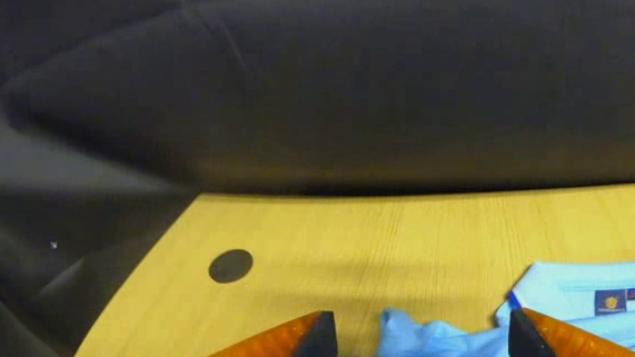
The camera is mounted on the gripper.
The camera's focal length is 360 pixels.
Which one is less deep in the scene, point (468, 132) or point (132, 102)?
Point (468, 132).
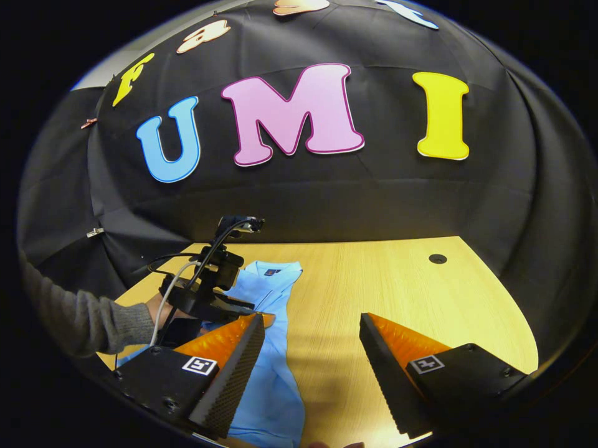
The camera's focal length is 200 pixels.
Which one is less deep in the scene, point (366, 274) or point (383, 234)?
Point (366, 274).
